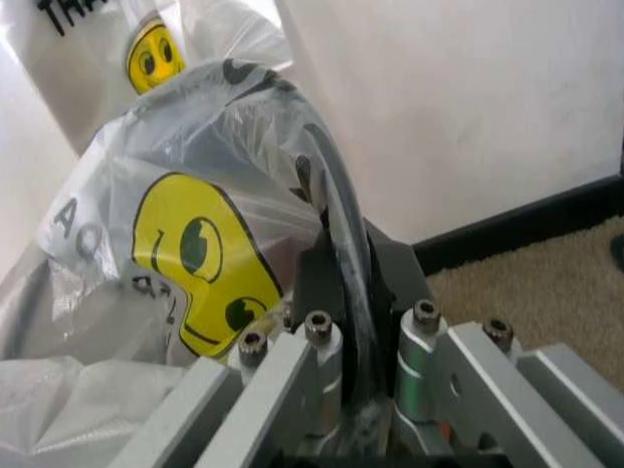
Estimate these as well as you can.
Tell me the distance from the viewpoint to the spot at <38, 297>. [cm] Its depth is about 15.1 cm.
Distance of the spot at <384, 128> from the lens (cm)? Close to 41.0 cm.
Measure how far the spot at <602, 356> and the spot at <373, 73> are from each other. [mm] It comes to 331 mm.
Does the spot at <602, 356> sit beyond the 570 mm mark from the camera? Nope
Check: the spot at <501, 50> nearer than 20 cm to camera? Nope
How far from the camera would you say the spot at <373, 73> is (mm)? The depth is 384 mm.
